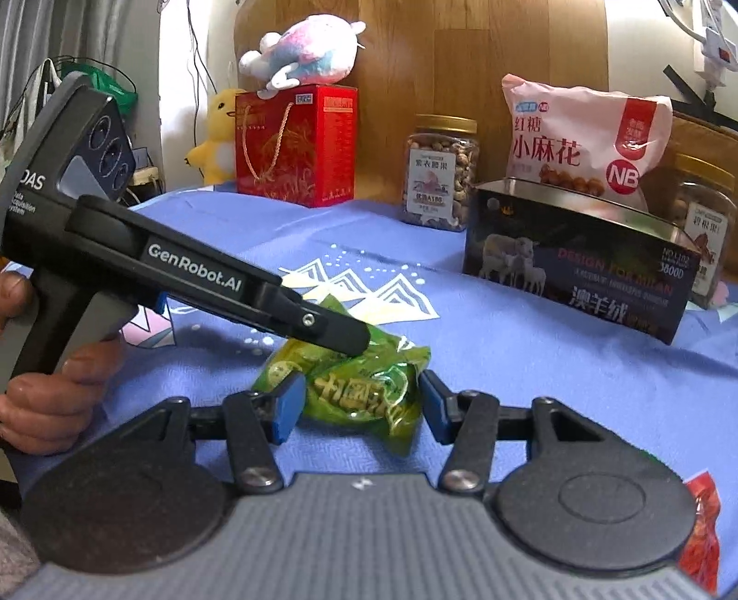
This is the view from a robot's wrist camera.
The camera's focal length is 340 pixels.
I want to know how far the spot at x=81, y=269 is from the camera. 4.4 in
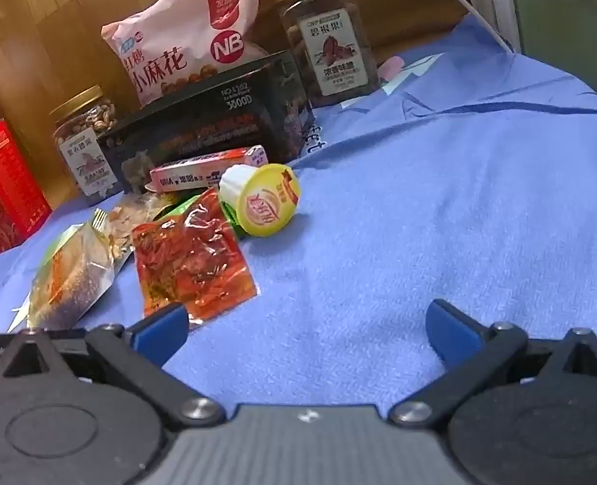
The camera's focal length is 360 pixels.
I want to know how far the spot at x=150, y=245 is from the camera. 8.9 in
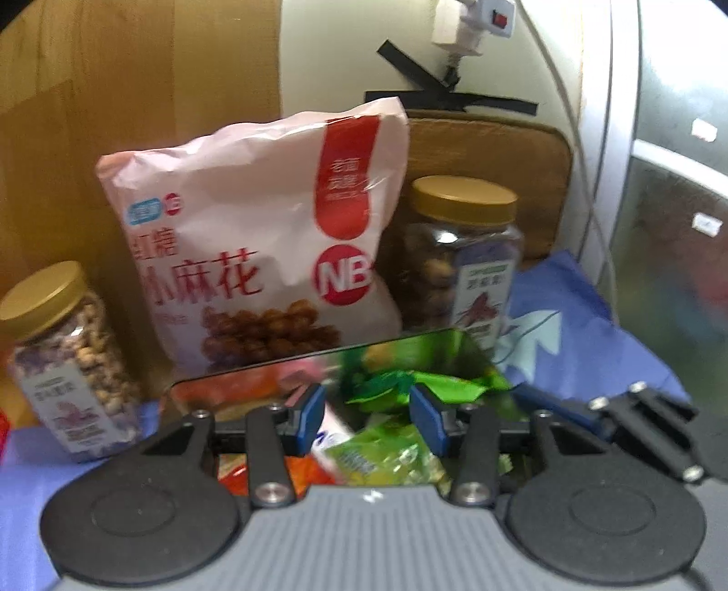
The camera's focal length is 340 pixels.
I want to know how far the spot at x=372, y=137 is from the camera. 9.0 in
